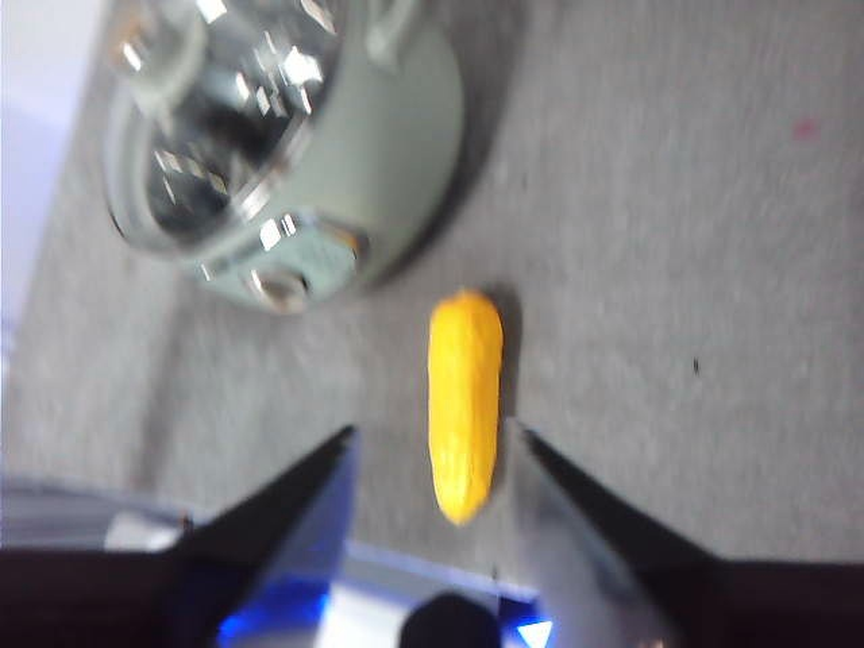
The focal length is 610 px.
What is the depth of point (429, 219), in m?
0.422
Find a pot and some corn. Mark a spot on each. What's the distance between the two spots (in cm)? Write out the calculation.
Pot: at (407, 150), depth ~ 37.3 cm
Corn: at (466, 407), depth ~ 35.6 cm
Gap across the image ~ 15.9 cm
Depth gap = 37.3 - 35.6 = 1.7 cm
Distance = sqrt(gap across the image**2 + depth gap**2) = sqrt(15.9**2 + 1.7**2) = 16.0 cm
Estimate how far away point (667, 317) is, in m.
0.326
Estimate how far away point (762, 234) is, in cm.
30.7
